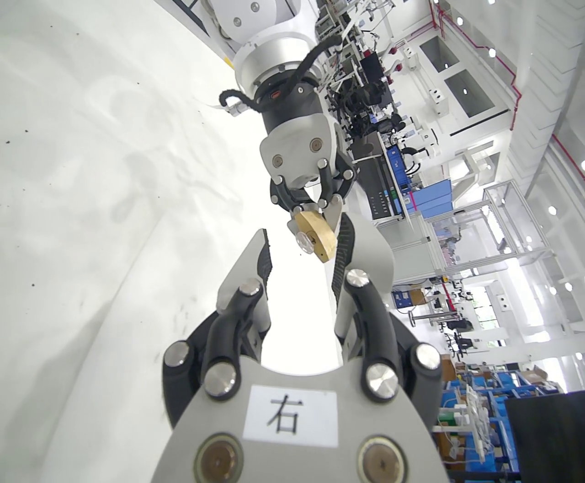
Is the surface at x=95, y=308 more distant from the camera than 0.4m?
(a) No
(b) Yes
a
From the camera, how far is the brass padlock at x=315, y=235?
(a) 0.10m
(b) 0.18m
b
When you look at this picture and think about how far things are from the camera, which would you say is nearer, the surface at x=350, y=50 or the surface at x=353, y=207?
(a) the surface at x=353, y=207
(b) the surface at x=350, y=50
a
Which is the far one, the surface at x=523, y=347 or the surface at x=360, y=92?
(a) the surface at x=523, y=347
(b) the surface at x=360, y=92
a
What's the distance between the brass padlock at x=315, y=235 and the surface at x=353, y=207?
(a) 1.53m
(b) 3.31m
b
